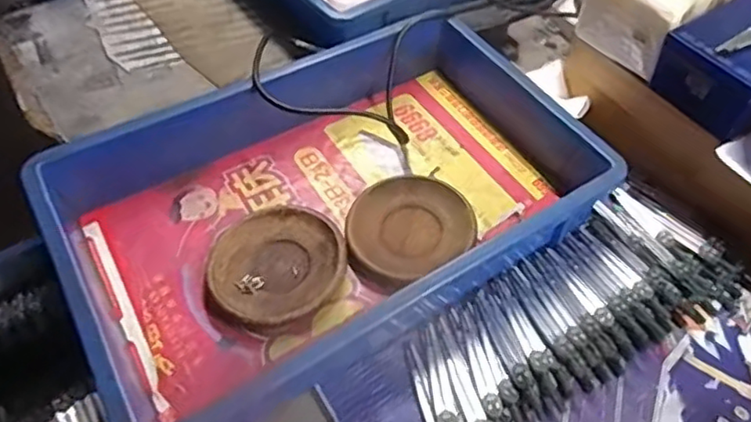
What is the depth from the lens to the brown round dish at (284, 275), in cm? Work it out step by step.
Opposite edges: (205, 267), (347, 267)
Real size across the line of sight: about 12.2 cm
Size in the image = 347 - 205 = 142 px
Focal length: about 620 px
Depth = focal length * real size / size in the image = 620 * 12.2 / 142 = 53.3 cm
